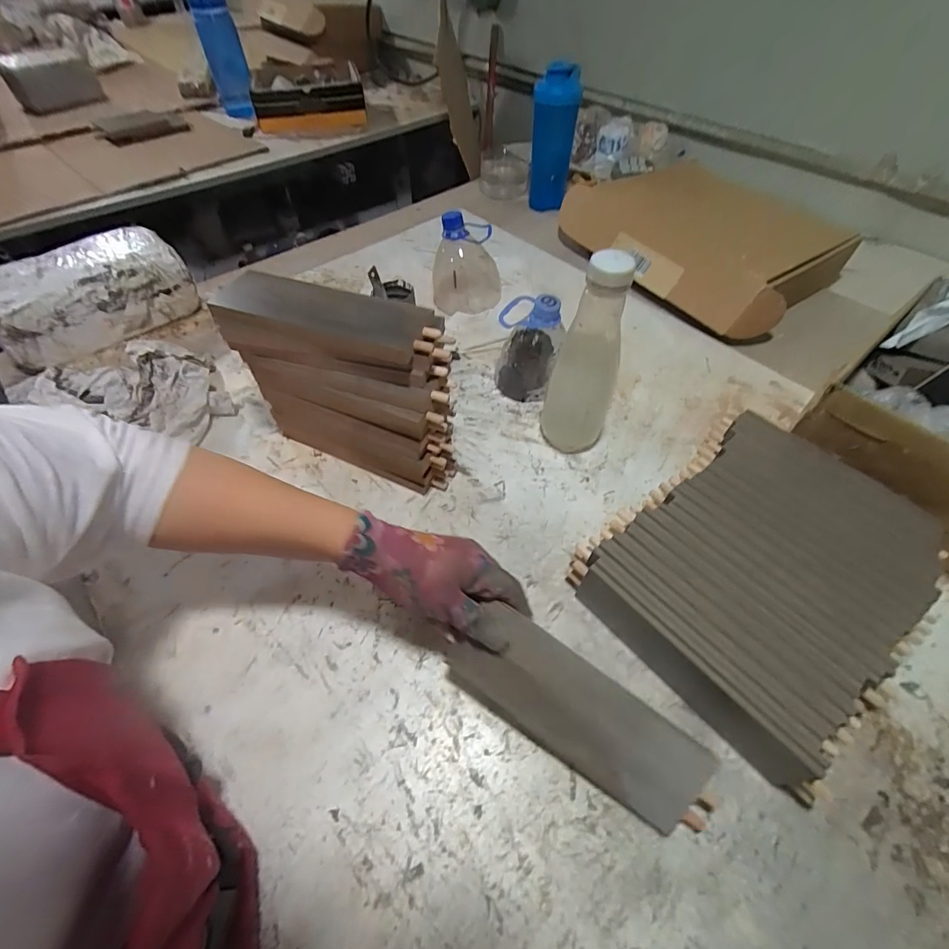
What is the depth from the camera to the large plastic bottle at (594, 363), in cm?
46.9
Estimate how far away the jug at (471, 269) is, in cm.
67.5
